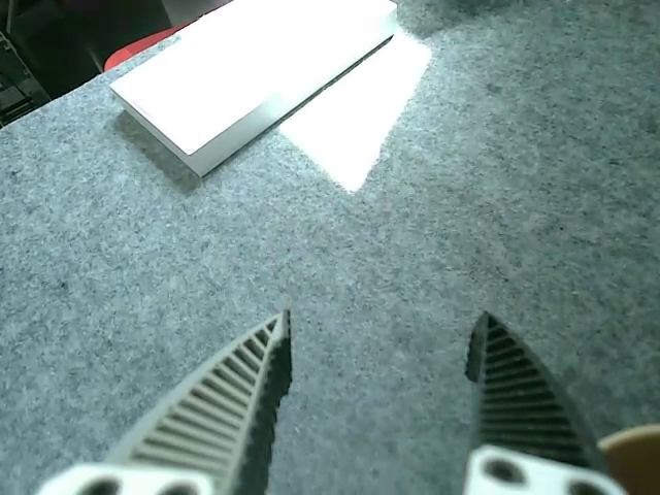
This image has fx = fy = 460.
Question: Tell me the distance between the camera and point x=31, y=106. Use cm. Tell me briefly.
Answer: I'd say 128.1 cm.

Question: Tell me the distance between the camera and point x=154, y=31. Use cm. Tell me briefly.
Answer: I'd say 101.5 cm.

Question: Tell me the distance between the camera and point x=291, y=433. Use cm. Tell me briefly.
Answer: I'd say 21.3 cm.

Question: Tell me the distance between the camera and point x=196, y=315. Use cm. Tell me briefly.
Answer: I'd say 25.0 cm.

Question: Tell me the distance between the camera and point x=410, y=231. Use cm. Tell me briefly.
Answer: I'd say 26.1 cm.

